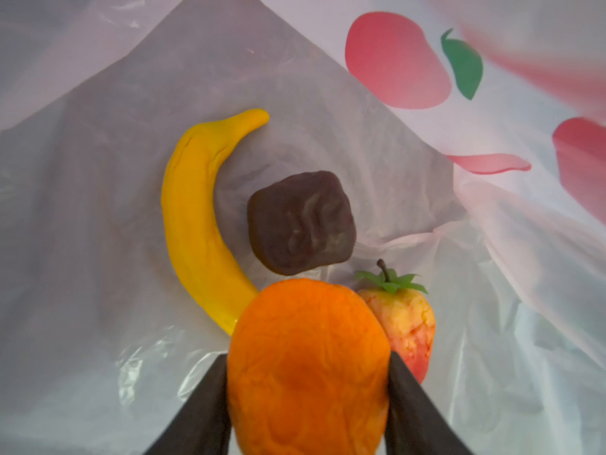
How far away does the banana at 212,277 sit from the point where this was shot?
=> 13.1 centimeters
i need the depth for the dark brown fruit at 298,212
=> 13.2 centimeters
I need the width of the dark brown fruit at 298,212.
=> 5.6 centimeters
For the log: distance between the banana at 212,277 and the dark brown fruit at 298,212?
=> 5.4 centimeters
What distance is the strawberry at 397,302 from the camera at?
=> 16.0 centimeters
